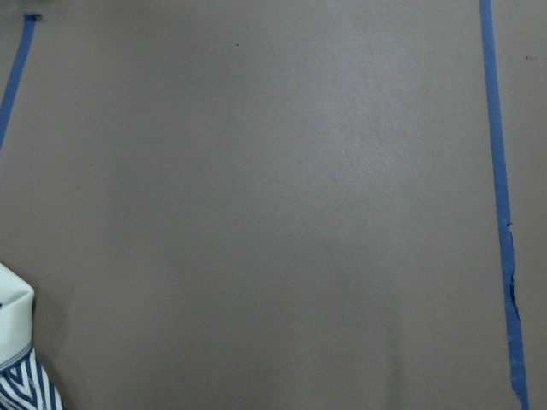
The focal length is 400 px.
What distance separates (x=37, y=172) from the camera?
31.1 cm

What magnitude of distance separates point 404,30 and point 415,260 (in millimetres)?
202

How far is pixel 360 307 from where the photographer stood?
0.28 meters

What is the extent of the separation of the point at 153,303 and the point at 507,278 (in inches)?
10.07

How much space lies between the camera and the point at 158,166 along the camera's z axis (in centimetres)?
31.2

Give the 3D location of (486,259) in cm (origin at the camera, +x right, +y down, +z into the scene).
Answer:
(15.6, 4.1, 29.0)

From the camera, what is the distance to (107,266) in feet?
0.95

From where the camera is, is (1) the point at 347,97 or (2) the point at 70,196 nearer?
(2) the point at 70,196

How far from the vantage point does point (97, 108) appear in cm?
32.7

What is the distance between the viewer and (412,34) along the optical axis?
1.129 ft

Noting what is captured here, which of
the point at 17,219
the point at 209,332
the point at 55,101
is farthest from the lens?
the point at 55,101

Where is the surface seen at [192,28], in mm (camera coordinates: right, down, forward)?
(-72, -155, 348)

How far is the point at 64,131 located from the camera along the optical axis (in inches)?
12.62

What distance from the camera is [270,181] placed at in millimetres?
308

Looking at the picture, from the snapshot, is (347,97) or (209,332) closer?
(209,332)

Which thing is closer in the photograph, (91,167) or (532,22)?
(91,167)

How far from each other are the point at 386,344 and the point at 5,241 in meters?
0.29

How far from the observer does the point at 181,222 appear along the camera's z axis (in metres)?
0.30

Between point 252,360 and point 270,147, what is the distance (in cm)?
16.0

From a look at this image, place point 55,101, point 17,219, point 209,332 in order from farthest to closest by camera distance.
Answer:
1. point 55,101
2. point 17,219
3. point 209,332

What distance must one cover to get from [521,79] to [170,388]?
36.5 cm

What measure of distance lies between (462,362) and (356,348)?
0.07m

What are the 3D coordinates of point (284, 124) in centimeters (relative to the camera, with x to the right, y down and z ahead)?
(0.8, -6.5, 32.2)
